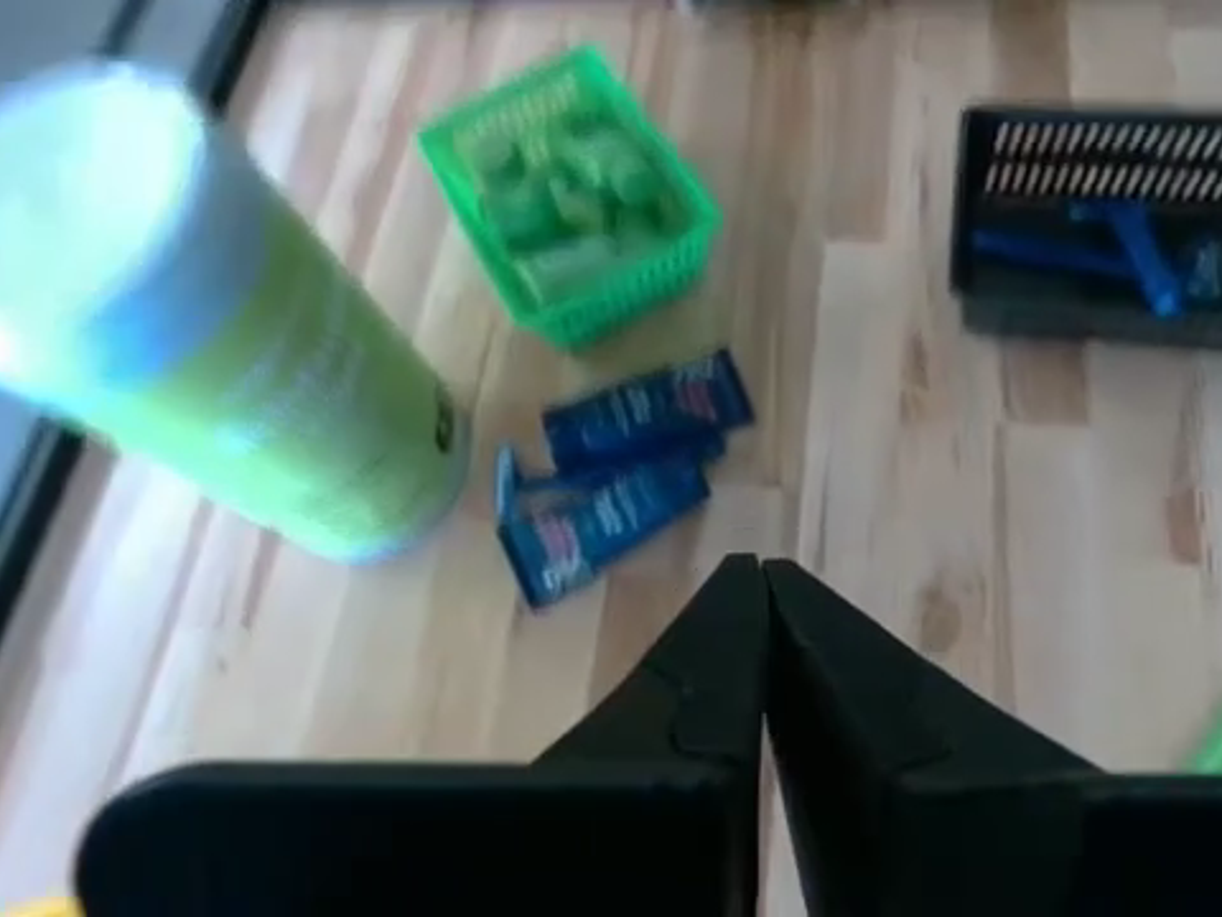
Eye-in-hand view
Operator: bigger irl: the navy packet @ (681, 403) or the green tray @ (566, 85)?
Robot: the green tray
Operator: Compared with the green tray @ (566, 85), is the navy packet down or up in the picture?
Robot: down
